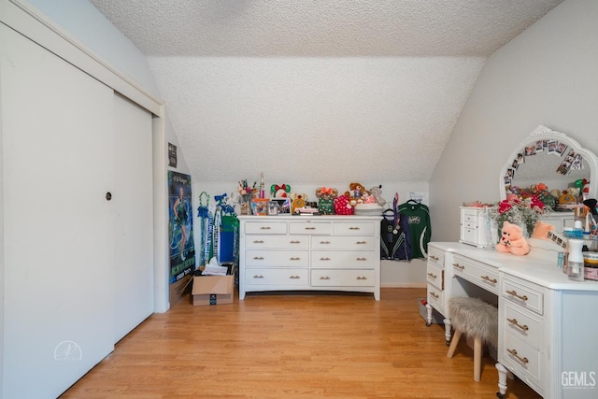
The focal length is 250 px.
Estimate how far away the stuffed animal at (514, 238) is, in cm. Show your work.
Opposite edges: (499, 240), (529, 250)
True size ≈ 23.3 cm
Size in pixels = sqrt((529 - 499)^2 + (250 - 240)^2) = 32 px
Distance from the camera = focal length * true size / size in pixels = 250 * 23.3 / 32 = 182.0 cm
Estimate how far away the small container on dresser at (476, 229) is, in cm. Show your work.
Opposite edges: (477, 207), (477, 247)
True size ≈ 33.4 cm
Size in pixels = 247 - 207 = 40 px
Distance from the camera = focal length * true size / size in pixels = 250 * 33.4 / 40 = 208.8 cm
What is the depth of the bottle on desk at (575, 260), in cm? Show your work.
Opposite edges: (575, 239), (575, 280)
True size ≈ 21.2 cm
Size in pixels = 280 - 239 = 41 px
Distance from the camera = focal length * true size / size in pixels = 250 * 21.2 / 41 = 129.3 cm
